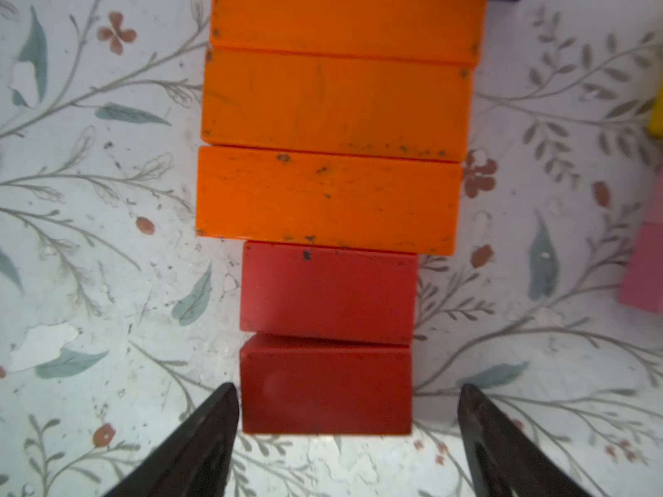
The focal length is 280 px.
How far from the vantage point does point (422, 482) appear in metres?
0.11

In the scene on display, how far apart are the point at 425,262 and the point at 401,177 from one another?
3.4cm

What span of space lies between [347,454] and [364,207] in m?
0.10

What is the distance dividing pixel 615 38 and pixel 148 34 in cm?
17.4

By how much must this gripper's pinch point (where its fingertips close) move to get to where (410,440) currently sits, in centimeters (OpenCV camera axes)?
(2.5, 2.4, 1.7)

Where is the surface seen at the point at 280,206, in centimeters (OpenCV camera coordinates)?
(-1.7, -1.4, 9.6)

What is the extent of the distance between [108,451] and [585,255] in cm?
20.7

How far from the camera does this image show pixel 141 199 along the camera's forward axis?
11.5 cm

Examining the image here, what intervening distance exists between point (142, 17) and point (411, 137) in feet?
0.36

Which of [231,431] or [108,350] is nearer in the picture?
[231,431]

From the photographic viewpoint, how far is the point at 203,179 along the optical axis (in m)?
0.10

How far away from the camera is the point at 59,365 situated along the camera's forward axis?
0.406 ft

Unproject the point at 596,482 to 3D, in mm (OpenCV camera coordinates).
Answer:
(107, 88, 106)

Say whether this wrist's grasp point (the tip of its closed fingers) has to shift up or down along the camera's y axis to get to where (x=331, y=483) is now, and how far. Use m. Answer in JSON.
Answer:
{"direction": "down", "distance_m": 0.042}

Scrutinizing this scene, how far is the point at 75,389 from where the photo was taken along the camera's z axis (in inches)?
4.88

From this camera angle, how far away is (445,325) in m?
0.11

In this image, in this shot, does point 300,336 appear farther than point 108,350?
No

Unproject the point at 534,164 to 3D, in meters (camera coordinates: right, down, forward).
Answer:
(0.077, -0.030, 0.100)

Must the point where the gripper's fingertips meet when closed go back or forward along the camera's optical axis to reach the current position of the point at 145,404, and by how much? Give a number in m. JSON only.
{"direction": "forward", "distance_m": 0.026}

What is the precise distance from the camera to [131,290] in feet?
0.39

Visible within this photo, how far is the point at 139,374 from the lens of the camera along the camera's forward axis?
12.1 centimetres

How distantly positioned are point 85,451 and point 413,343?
0.474 ft

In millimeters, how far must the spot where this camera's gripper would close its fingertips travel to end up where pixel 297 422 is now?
19

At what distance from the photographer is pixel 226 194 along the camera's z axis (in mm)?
97
